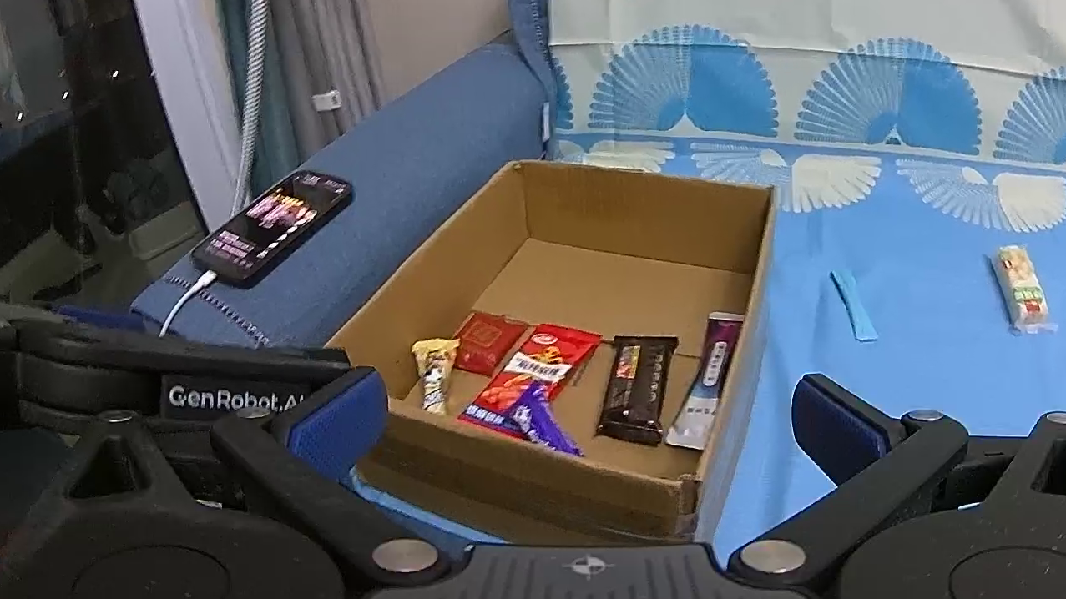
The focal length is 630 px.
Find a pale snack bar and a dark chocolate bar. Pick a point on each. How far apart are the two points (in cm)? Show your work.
Pale snack bar: at (1023, 295), depth: about 52.9 cm
Dark chocolate bar: at (638, 390), depth: about 47.3 cm
Gap across the image: about 41.1 cm
Depth gap = 52.9 - 47.3 = 5.6 cm
Total distance = sqrt(gap across the image^2 + depth gap^2) = sqrt(41.1^2 + 5.6^2) = 41.5 cm
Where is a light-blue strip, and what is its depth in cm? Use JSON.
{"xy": [853, 305], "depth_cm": 58.9}
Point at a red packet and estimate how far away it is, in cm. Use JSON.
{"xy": [538, 370], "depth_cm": 51.1}
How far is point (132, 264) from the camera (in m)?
1.240
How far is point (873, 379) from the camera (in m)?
0.507
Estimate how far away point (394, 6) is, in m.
1.161
